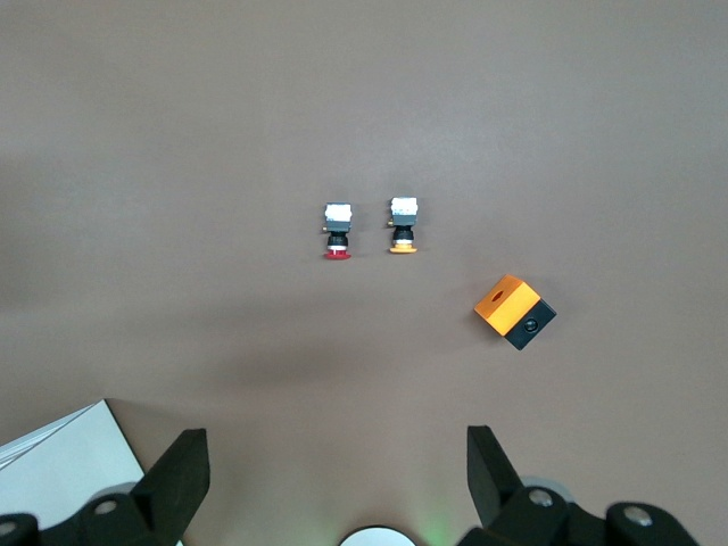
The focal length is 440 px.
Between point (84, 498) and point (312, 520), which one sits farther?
point (312, 520)

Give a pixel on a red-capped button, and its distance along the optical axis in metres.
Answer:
(337, 234), 0.620 metres

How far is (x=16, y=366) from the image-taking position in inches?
26.30

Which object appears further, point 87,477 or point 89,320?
point 89,320

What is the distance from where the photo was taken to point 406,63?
1.987ft

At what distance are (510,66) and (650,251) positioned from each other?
1.108 ft

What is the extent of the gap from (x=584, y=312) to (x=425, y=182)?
1.007 feet

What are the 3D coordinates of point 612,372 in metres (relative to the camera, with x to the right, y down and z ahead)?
(0.377, 0.150, 0.670)

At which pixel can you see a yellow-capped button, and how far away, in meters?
(403, 224), 0.613 meters

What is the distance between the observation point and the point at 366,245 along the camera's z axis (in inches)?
25.32

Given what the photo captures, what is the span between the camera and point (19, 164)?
0.626m

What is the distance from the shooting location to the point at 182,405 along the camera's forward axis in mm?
679

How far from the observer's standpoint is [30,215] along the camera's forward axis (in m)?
0.636

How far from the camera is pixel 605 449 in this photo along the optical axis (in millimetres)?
689

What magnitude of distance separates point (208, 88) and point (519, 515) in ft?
2.147

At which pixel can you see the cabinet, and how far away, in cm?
(57, 466), 54.3 cm

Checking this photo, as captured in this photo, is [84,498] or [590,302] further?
[590,302]

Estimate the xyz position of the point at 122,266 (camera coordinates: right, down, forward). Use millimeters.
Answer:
(-362, -12, 648)

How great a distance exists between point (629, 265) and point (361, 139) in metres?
0.435

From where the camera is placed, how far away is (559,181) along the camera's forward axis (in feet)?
2.062
